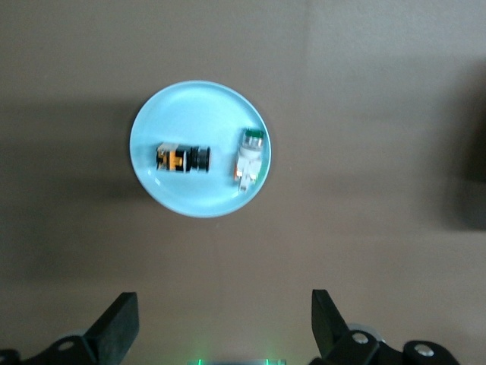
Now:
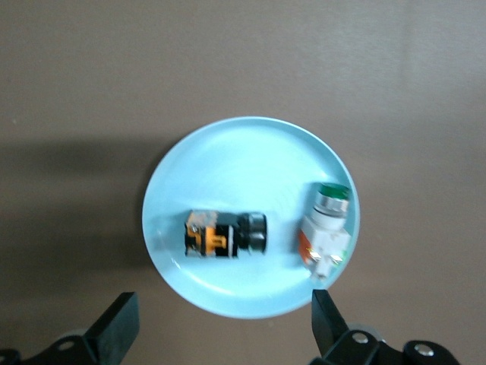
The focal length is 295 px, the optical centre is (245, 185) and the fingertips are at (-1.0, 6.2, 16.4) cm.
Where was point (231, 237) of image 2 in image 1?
[185, 159]
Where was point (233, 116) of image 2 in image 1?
[190, 80]
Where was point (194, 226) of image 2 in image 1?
[162, 151]
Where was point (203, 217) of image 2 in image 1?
[169, 146]
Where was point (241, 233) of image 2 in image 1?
[192, 157]
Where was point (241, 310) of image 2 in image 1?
[194, 211]
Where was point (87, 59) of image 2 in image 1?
[92, 36]
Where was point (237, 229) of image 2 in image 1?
[189, 154]
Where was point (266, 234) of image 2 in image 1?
[208, 159]
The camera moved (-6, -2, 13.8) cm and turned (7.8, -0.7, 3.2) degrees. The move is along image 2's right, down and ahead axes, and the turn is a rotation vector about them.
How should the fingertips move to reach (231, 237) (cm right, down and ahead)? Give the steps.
Same point in image 1: (185, 159)
Lens distortion: small
Corrected for the turn = (185, 159) rotated by (-7.8, 0.7, -3.2) degrees = (189, 203)
Disparity in x = 189 - 231 = -42 px
Pixels from centre = 189 - 245 = -56 px
Depth = (focal length * move right - pixels from centre * move ahead) / disparity = (295 * (-6) - (-56) * 13.8) / (-42) = (-1770 - (-772.8)) / (-42) = -997.2 / (-42) = 23.7 cm
Right of the camera = (x - centre x) * depth / focal length = (231 - 245) * 23.7 / 295 = -1.1 cm
Down from the camera = (y - centre y) * depth / focal length = (237 - 185) * 23.7 / 295 = 4.2 cm
From the fingertips = (right, down, depth) - fingertips = (-1.1, 4.2, 23.7) - (-1.0, 6.2, 16.4) = (-0.1, -2.0, 7.3) cm
Between the fingers? no
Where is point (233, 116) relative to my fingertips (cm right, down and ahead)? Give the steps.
Same point in image 1: (190, 80)
Lens distortion: small
Corrected for the turn = (190, 80) rotated by (-7.8, 0.7, -3.2) degrees = (191, 127)
Disparity in x = 191 - 233 = -42 px
Pixels from centre = 191 - 245 = -54 px
Depth = (focal length * move right - pixels from centre * move ahead) / disparity = (295 * (-6) - (-54) * 13.8) / (-42) = (-1770 - (-745.2)) / (-42) = -1024.8 / (-42) = 24.4 cm
Right of the camera = (x - centre x) * depth / focal length = (233 - 245) * 24.4 / 295 = -1.0 cm
Down from the camera = (y - centre y) * depth / focal length = (116 - 185) * 24.4 / 295 = -5.7 cm
From the fingertips = (right, down, depth) - fingertips = (-1.0, -5.7, 24.4) - (-1.0, 6.2, 16.4) = (0.0, -11.9, 8.0) cm
Between the fingers? no
